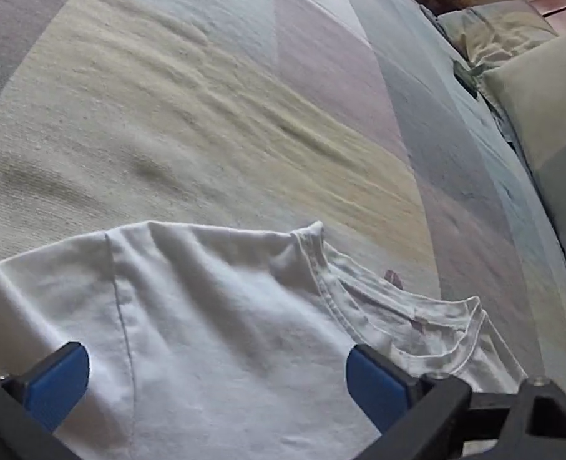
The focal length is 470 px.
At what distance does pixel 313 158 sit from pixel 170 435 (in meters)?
0.23

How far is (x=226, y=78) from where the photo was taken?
321 millimetres

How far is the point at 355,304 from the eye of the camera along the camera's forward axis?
28.9 cm

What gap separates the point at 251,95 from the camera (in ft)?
1.09

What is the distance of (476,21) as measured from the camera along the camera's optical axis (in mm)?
1289

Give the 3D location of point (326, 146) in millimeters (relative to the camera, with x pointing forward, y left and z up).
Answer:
(366, -35, 66)

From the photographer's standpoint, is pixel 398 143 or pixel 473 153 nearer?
pixel 398 143

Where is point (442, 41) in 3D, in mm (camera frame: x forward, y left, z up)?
(1179, -460, 522)

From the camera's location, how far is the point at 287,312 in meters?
0.24

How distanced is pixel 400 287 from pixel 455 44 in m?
1.20

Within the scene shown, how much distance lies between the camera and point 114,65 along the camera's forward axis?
0.821 feet

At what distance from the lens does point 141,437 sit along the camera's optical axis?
0.16 m

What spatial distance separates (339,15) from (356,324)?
1.565ft

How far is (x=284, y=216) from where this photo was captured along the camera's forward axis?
0.29 metres

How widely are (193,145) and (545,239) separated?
2.395 feet

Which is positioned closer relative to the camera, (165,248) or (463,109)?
(165,248)

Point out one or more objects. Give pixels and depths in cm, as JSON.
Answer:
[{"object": "bed", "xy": [160, 68], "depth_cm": 27.9}]

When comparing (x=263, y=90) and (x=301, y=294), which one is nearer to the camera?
(x=301, y=294)
